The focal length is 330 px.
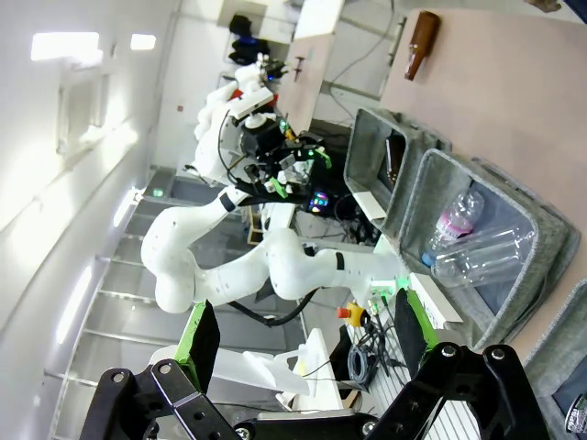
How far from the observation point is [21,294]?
70.85 inches

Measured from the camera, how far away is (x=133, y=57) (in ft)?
11.311

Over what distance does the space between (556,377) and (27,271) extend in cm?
284.2

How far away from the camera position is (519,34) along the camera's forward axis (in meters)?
0.416

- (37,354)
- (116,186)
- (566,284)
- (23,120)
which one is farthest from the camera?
(116,186)

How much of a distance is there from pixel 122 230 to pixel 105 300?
123.1 centimetres

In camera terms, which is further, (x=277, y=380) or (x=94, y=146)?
(x=94, y=146)

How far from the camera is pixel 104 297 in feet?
10.891

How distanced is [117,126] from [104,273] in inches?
70.23

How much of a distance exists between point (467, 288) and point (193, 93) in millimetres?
5430

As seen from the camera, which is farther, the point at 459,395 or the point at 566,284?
the point at 566,284

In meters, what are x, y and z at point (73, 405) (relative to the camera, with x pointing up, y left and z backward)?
(-1.605, 2.009, -2.190)

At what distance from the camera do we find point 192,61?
4.746m

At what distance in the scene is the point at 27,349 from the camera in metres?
1.849

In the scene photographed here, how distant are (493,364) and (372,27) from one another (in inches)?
82.75

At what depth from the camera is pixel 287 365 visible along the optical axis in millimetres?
1304

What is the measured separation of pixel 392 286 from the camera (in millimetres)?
953

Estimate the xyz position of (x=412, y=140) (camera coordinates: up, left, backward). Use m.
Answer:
(0.162, -0.216, -0.589)

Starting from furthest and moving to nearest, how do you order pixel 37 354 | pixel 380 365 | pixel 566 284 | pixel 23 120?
pixel 37 354
pixel 23 120
pixel 380 365
pixel 566 284

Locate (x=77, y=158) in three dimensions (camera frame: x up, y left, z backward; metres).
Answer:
(0.643, 2.063, -2.600)

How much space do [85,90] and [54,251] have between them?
1496 millimetres

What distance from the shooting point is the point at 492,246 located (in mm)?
463

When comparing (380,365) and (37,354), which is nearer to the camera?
(380,365)
